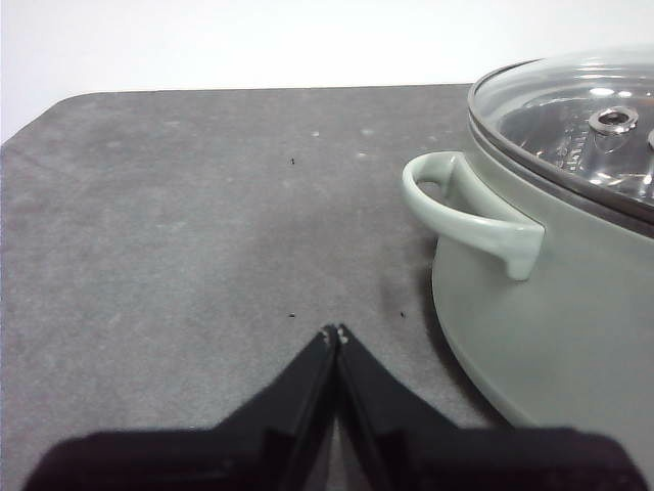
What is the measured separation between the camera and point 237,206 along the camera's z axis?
431mm

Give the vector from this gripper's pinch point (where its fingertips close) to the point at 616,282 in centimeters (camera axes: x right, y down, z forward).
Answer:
(9.3, -1.7, 3.3)

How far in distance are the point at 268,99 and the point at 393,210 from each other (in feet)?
1.178

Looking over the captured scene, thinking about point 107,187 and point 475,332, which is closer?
point 475,332

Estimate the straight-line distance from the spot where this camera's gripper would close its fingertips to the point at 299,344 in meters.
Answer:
0.171

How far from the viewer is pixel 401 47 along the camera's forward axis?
720 millimetres

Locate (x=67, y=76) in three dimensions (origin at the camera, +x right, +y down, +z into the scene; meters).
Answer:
(-0.407, -0.259, 0.711)

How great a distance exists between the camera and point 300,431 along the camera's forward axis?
7.8cm

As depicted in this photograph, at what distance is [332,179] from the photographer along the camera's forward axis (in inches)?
18.73

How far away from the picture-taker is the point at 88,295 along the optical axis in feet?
1.078

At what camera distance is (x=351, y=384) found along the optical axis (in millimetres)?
95

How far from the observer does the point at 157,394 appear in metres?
0.259

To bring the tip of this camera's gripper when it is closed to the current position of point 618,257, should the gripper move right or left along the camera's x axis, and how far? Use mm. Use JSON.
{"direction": "right", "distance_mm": 92}

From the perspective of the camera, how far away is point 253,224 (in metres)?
0.405

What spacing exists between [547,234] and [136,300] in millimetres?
267

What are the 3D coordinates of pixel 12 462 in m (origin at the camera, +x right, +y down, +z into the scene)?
(-0.157, 0.106, 0.226)

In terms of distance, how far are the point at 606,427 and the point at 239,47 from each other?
2.267 ft

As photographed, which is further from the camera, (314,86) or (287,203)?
(314,86)

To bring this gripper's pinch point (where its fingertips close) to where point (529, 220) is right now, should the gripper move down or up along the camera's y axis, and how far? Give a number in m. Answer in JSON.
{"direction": "up", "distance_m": 0.039}

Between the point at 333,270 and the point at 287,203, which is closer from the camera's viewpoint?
the point at 333,270

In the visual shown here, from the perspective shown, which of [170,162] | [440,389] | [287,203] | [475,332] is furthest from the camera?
[170,162]

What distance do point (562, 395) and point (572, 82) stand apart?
196 mm

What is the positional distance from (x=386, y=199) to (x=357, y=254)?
92 mm

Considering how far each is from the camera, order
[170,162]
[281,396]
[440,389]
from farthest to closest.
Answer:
1. [170,162]
2. [440,389]
3. [281,396]

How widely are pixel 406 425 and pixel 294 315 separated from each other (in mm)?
235

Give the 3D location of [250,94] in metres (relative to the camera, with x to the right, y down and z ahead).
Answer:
(-0.129, -0.233, 0.716)

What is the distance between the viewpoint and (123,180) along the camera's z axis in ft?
1.559
